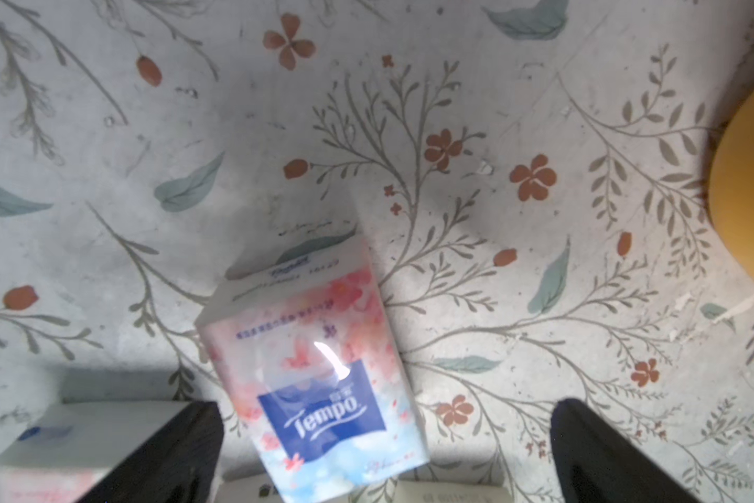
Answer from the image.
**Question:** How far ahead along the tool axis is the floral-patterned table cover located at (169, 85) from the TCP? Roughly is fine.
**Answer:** 5 centimetres.

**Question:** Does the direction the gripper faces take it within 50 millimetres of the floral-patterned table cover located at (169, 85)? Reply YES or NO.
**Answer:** NO.

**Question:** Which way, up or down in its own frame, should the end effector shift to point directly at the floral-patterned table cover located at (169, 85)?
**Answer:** Up.

